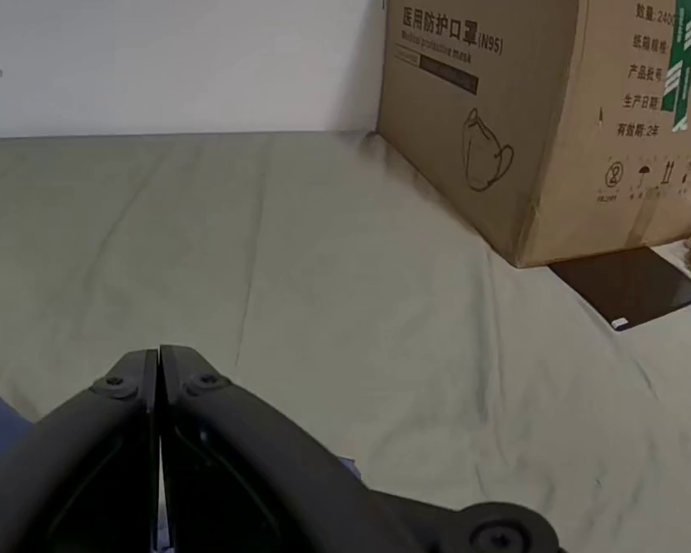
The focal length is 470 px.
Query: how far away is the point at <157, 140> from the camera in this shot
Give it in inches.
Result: Somewhere near 36.1 in.
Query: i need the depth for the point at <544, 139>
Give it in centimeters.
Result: Maybe 61.6 cm.
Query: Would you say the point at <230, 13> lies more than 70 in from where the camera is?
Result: no
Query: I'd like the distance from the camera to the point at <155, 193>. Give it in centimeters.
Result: Roughly 72.5 cm from the viewpoint.
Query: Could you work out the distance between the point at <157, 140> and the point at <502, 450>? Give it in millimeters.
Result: Around 860 mm, point to point.
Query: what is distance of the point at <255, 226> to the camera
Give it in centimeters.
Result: The depth is 69.1 cm.
